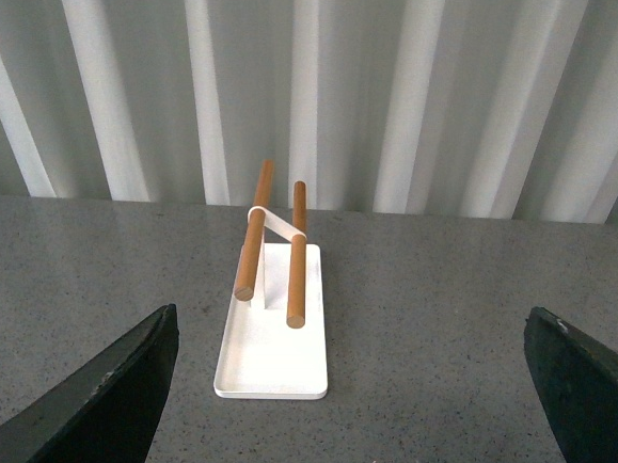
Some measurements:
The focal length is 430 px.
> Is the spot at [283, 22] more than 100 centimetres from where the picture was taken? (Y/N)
N.
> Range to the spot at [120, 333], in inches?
18.2 inches.
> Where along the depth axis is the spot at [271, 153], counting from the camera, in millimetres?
706 millimetres.
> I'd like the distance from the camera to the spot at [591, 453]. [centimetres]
8.0 centimetres.
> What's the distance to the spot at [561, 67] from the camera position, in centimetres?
59.3 centimetres.
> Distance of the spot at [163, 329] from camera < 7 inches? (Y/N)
Y.
